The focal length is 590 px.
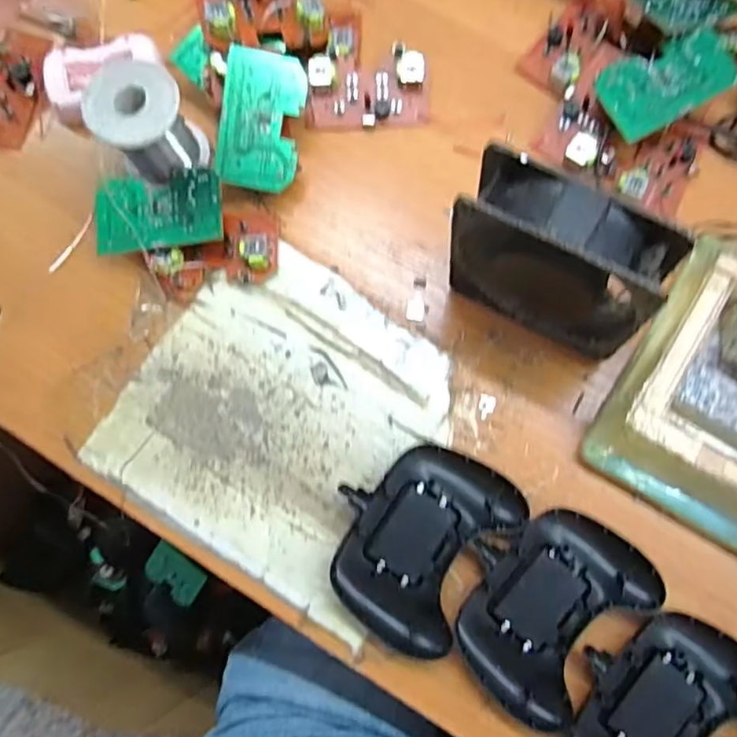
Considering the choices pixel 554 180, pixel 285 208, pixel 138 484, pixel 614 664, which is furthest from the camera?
pixel 285 208

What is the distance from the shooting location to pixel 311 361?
416 millimetres

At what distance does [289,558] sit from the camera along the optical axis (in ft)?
1.25

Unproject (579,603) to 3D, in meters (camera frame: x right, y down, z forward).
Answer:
(0.132, 0.148, 0.355)

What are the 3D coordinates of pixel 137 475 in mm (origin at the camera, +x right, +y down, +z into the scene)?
(-154, 72, 403)

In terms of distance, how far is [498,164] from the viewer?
0.32 meters

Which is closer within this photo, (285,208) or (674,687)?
(674,687)

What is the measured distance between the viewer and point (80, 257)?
458 millimetres

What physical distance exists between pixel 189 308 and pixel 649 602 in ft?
1.19

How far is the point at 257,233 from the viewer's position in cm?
43.4

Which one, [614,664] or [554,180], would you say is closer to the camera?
[554,180]

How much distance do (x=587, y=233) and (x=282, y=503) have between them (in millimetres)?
249

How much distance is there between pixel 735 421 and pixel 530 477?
0.13 m

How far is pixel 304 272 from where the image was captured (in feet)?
1.42

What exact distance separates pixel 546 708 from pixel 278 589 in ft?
0.59

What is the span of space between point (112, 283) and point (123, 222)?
0.05 meters

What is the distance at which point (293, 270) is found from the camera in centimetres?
43.3

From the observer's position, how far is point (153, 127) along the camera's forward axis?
40.6cm

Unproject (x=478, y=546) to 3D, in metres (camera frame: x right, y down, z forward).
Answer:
(0.068, 0.110, 0.356)

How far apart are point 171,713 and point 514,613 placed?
2.052ft

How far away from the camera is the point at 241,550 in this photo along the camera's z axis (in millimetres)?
387

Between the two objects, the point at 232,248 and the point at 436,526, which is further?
the point at 232,248

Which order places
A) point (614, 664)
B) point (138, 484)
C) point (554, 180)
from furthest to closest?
point (138, 484) → point (614, 664) → point (554, 180)
